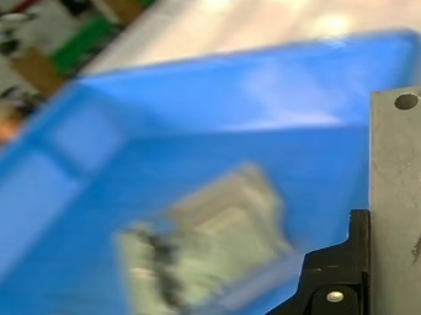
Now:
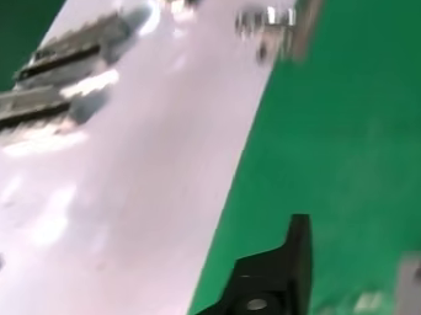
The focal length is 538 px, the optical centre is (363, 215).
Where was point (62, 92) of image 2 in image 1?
out of view
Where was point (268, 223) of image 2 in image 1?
out of view
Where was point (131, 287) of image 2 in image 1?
out of view
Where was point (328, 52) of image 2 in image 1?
out of view
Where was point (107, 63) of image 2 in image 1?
out of view
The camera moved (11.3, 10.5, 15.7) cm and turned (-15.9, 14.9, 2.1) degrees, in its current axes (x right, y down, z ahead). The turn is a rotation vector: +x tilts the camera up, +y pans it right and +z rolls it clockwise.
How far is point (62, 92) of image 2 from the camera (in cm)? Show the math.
In image 1: out of view, so can't triangulate
Estimated depth ≈ 59.8 cm
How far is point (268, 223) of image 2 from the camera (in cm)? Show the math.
In image 1: out of view, so can't triangulate
Estimated depth ≈ 31.4 cm
